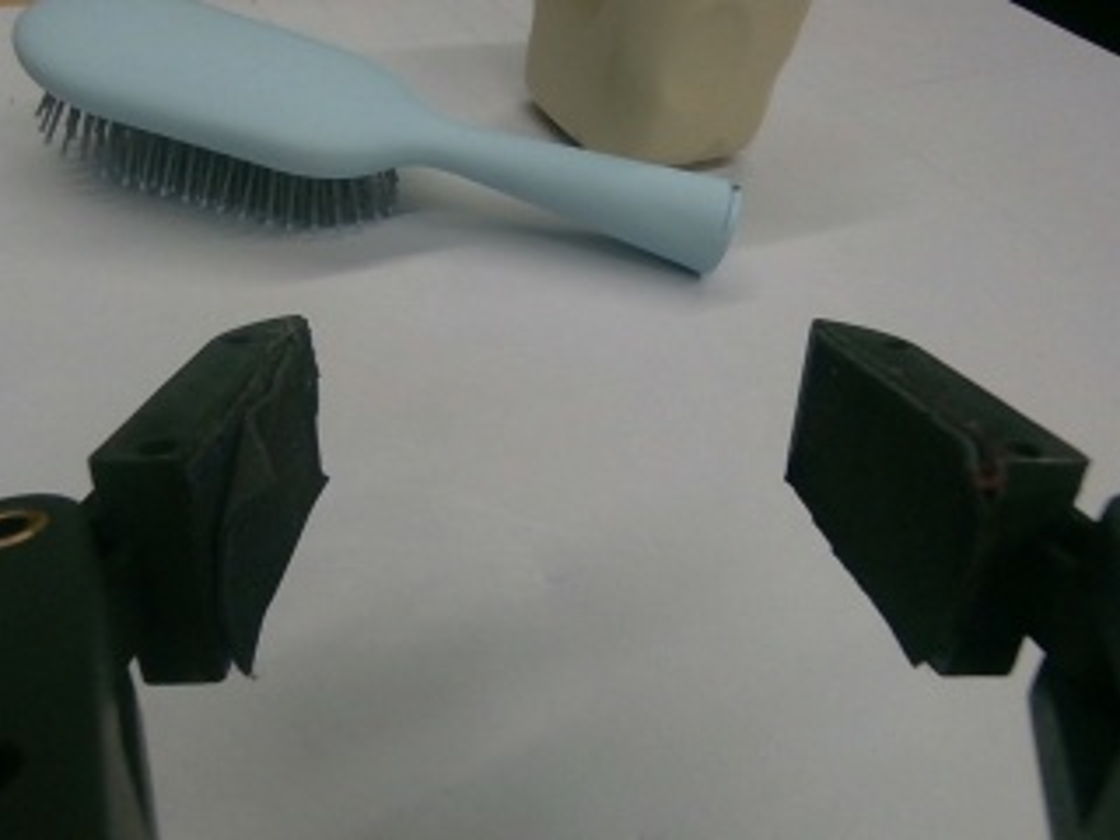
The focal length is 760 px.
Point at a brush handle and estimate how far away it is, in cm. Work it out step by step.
Location: (663, 208)
Opposite edges: (453, 123), (729, 234)
Span in the image = sqrt((729 - 453)^2 + (234 - 123)^2) = 297 px
Real span: about 9.4 cm
Distance from the camera = focal length * real span / span in the image = 760 * 9.4 / 297 = 24.1 cm
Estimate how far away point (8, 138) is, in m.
0.26
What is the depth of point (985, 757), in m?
0.16
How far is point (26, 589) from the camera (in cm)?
6.4
